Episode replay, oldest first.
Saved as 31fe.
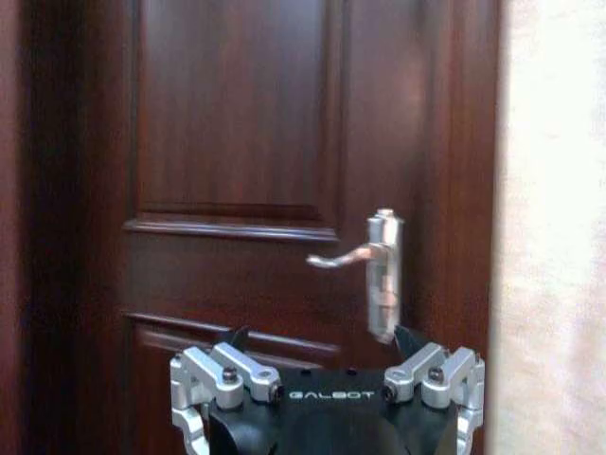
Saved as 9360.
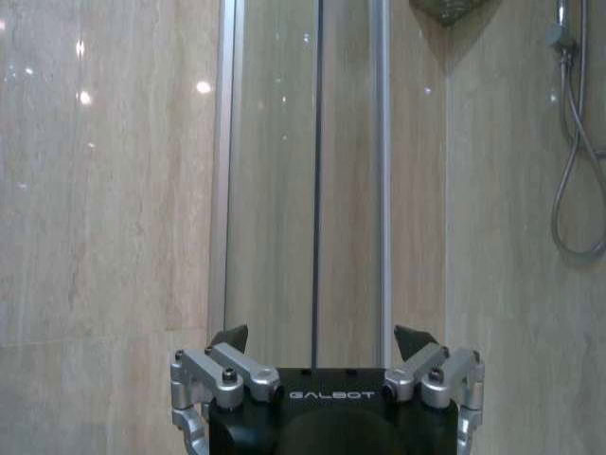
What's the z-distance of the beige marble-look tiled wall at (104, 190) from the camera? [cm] around 61.0 cm
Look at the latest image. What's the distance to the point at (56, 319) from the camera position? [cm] around 56.6 cm
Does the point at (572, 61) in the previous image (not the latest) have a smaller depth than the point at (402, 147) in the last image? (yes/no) yes
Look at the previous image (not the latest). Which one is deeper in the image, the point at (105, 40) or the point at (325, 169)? the point at (105, 40)
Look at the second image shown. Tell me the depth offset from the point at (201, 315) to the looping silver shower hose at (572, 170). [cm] around 14.8 cm
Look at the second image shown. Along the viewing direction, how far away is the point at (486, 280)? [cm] around 101.2 cm
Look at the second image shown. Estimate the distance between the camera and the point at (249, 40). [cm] around 73.1 cm
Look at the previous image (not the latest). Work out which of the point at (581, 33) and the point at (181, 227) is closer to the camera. the point at (581, 33)
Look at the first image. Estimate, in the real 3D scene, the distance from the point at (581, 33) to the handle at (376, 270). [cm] around 31.1 cm
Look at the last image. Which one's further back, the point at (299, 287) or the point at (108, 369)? the point at (108, 369)
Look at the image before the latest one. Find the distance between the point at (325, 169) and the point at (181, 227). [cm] around 29.8 cm
